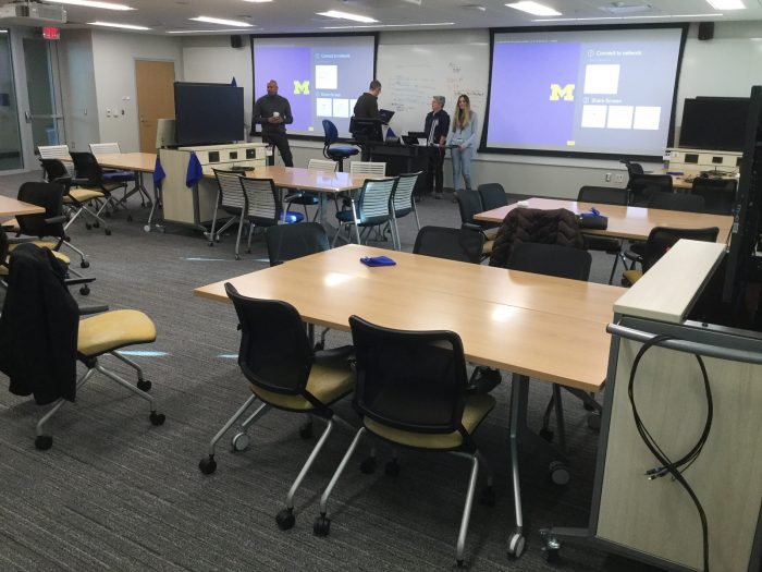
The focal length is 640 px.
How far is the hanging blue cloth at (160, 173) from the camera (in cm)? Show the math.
Opposite edges: (159, 155), (154, 185)
Actual span ≈ 33.8 cm
Apparent span = √((159 − 154)² + (185 − 155)²) = 30 px
Distance from the camera = focal length × actual span / apparent span = 640 × 33.8 / 30 = 721.1 cm
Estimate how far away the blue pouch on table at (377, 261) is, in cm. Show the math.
Opposite edges: (360, 261), (395, 261)
Actual span ≈ 18.7 cm
Apparent span = 395 − 360 = 35 px
Distance from the camera = focal length × actual span / apparent span = 640 × 18.7 / 35 = 341.9 cm
